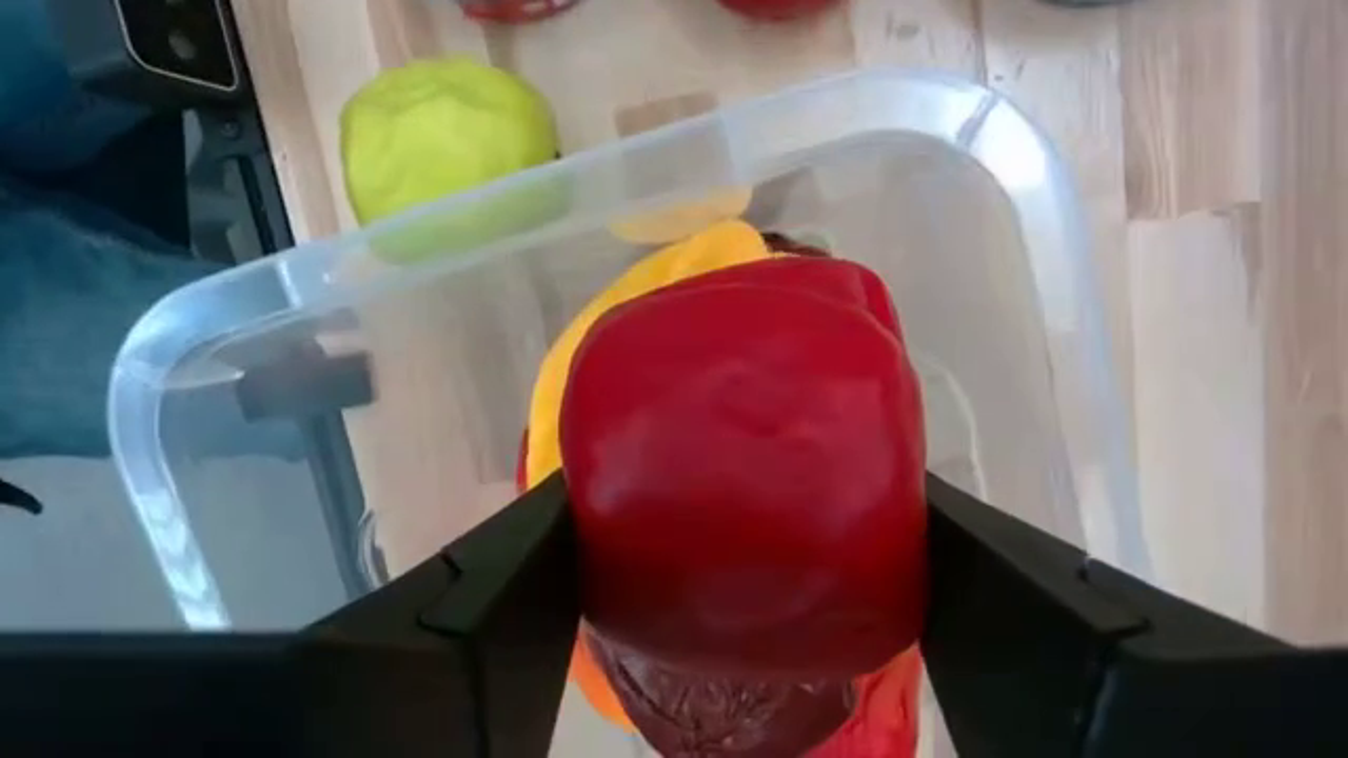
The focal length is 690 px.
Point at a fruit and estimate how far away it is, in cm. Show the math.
Position in the image: (742, 403)
Opposite edges: (742, 285), (742, 676)
Size in pixels = 676 - 285 = 391 px
Real size ≈ 4.9 cm
Depth = focal length · real size / size in pixels = 690 · 4.9 / 391 = 8.6 cm
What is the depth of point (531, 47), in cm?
25.5
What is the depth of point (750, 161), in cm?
11.6
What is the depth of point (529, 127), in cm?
21.1
